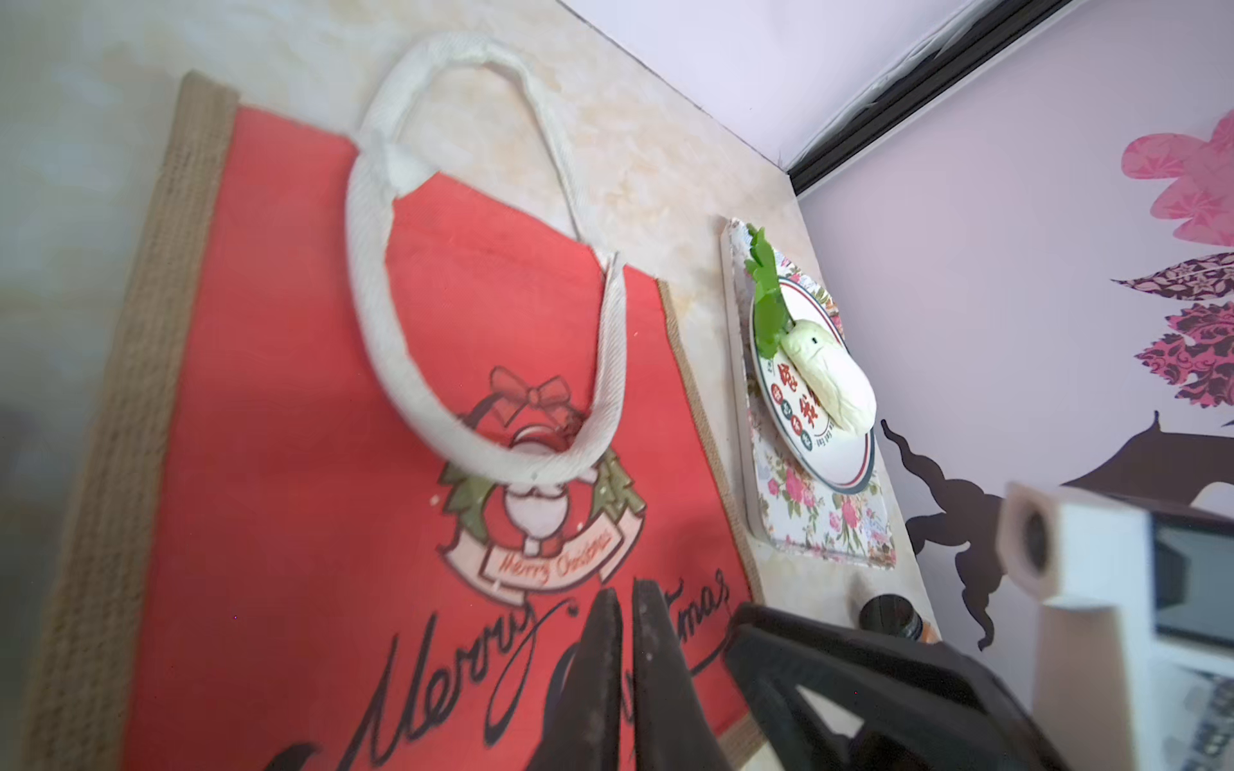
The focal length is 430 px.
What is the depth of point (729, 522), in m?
0.285
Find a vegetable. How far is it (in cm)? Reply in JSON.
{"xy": [773, 322], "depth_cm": 34.2}
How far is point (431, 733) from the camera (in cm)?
15.0
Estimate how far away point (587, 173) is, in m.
0.326
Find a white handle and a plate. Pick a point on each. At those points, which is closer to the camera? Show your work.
White handle: pixel (387, 172), depth ≈ 20.1 cm
Plate: pixel (833, 453), depth ≈ 40.7 cm
Compare the depths: 20.1 < 40.7
Closer to the camera: white handle
